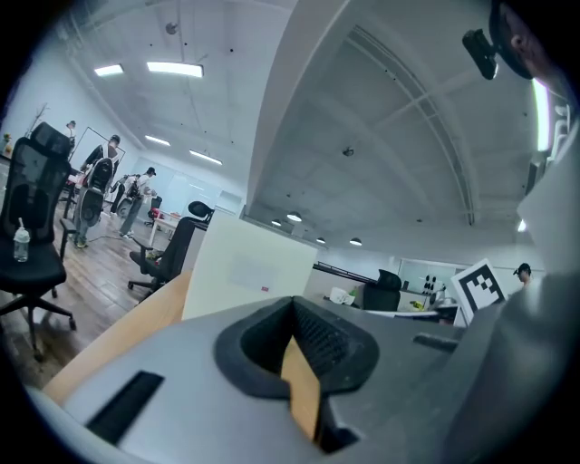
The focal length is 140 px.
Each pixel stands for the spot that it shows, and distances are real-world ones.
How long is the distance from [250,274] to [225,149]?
16.088 feet

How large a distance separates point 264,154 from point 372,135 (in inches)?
81.60

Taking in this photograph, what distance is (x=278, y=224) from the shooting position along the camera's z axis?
697.9cm

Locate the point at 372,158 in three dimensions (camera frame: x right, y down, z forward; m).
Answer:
(1.826, -1.599, 2.557)

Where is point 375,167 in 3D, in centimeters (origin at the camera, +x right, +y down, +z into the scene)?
(200.6, -148.6, 275.2)

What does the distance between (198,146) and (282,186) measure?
3388 millimetres

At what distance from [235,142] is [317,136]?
2460 millimetres

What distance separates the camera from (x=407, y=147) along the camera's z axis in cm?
191.0

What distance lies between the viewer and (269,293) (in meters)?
0.267

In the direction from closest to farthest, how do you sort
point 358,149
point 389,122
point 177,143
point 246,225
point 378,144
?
1. point 246,225
2. point 389,122
3. point 378,144
4. point 358,149
5. point 177,143

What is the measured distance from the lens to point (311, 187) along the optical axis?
439.5cm

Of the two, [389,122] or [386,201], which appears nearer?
[389,122]

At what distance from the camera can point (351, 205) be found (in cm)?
453.8

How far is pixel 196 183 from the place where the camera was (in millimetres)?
4271

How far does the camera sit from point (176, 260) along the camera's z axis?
72.1 cm

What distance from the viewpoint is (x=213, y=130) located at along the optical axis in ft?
10.128

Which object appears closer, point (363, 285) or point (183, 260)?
point (183, 260)

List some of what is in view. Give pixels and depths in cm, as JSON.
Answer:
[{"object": "box", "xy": [250, 269], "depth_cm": 25.9}]
